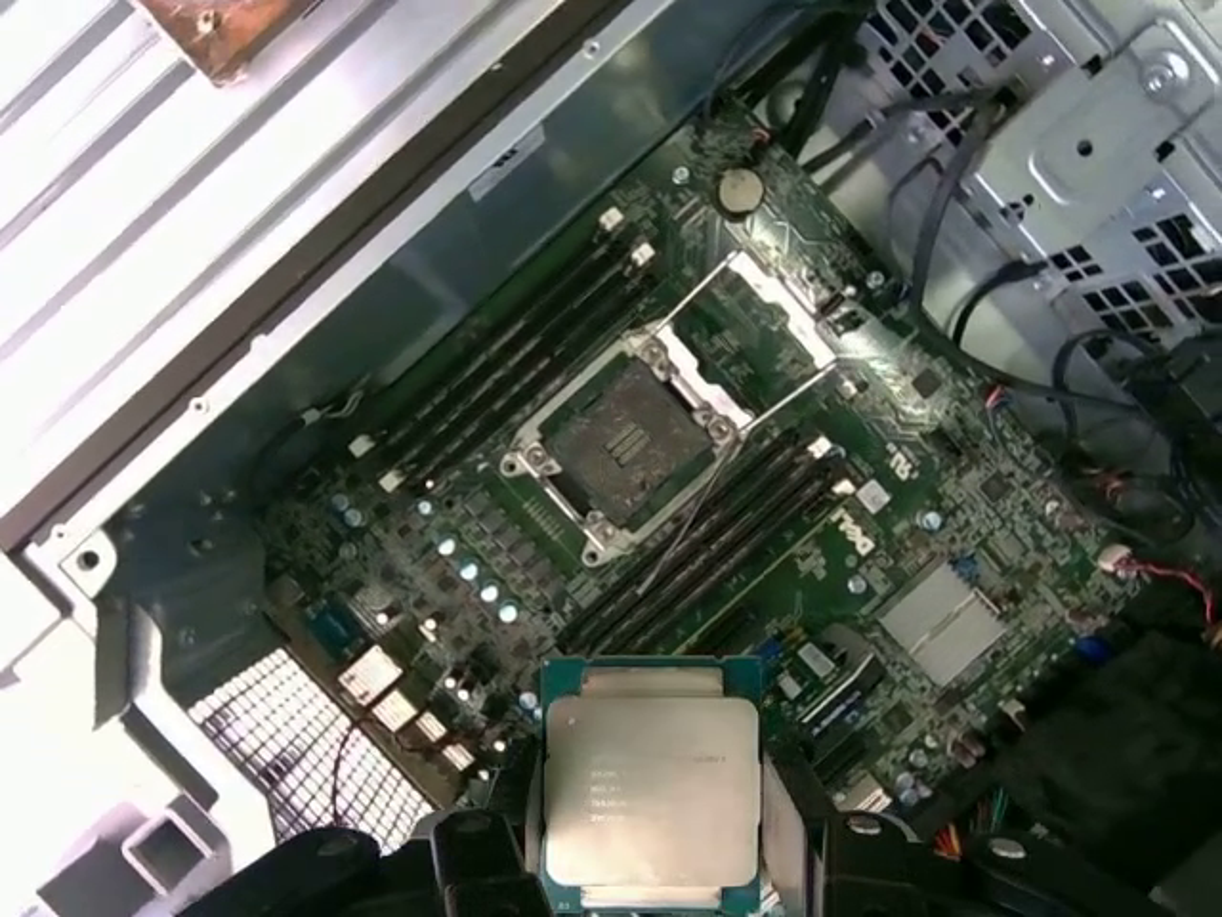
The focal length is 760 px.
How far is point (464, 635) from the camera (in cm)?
35.0
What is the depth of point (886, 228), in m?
0.358
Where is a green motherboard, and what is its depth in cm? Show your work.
Pixel: (684, 444)
Opposite edges: (470, 319), (888, 803)
Size in the image = sqrt((888 - 470)^2 + (803 - 319)^2) = 640 px
Actual size: about 29.2 cm
Depth = focal length * actual size / size in the image = 760 * 29.2 / 640 = 34.7 cm
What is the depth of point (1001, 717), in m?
0.354
